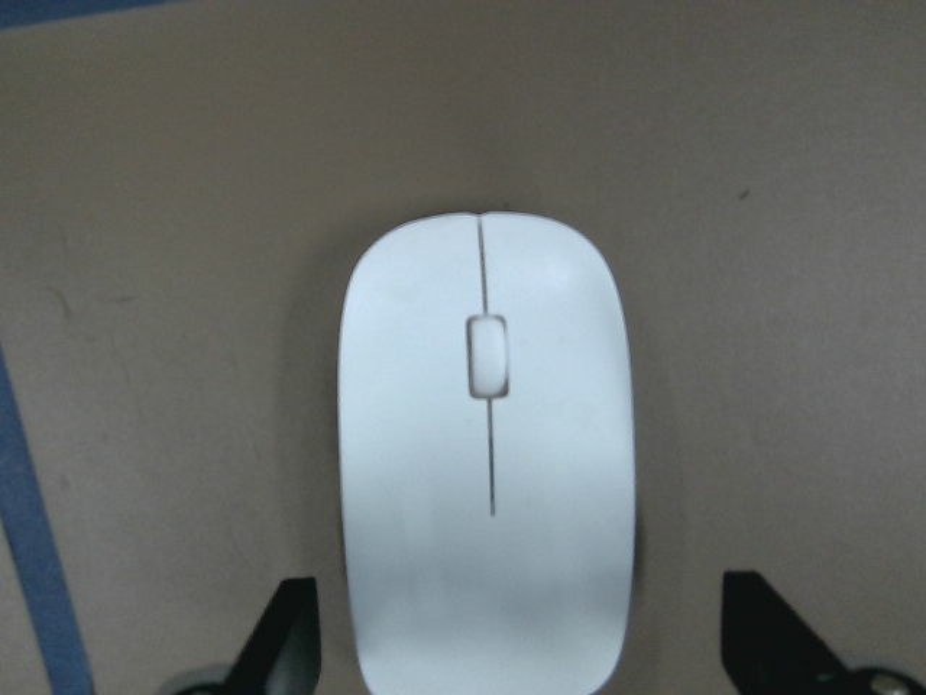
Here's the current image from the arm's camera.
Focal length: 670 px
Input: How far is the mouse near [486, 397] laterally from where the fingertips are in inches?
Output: To be in line with the mouse near [486, 397], the fingertips should slide 0.3 inches left.
